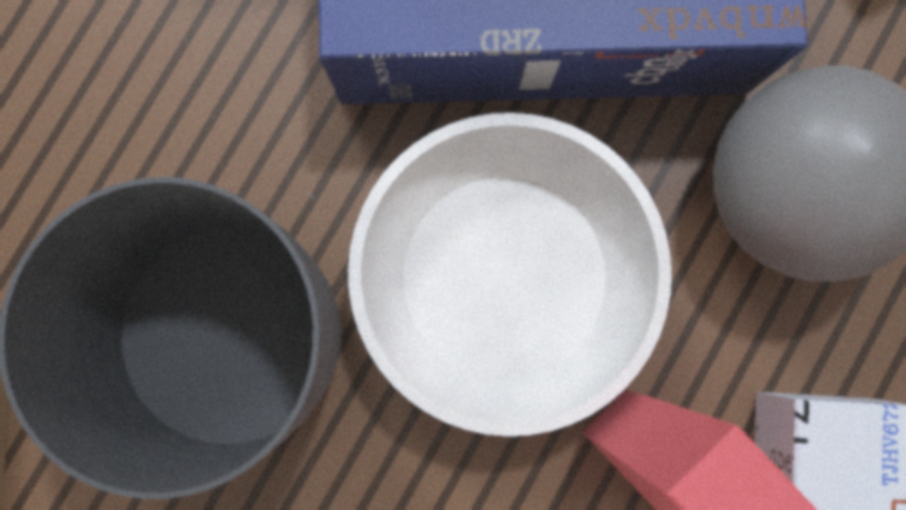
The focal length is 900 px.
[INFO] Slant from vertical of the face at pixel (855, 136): 80 deg
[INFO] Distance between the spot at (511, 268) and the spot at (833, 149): 10.8 cm
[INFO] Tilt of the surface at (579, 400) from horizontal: 78 deg
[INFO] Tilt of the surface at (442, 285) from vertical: 90 deg
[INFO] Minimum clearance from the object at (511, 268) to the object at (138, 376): 0.6 cm
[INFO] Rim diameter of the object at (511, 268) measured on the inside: 9.3 cm
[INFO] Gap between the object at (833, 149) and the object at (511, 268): 2.0 cm
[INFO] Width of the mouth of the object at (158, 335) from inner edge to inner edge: 8.0 cm
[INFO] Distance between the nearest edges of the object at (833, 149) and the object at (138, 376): 12.5 cm
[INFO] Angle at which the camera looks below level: 85 deg
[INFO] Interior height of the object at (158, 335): 7.4 cm
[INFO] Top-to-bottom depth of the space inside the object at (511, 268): 2.8 cm
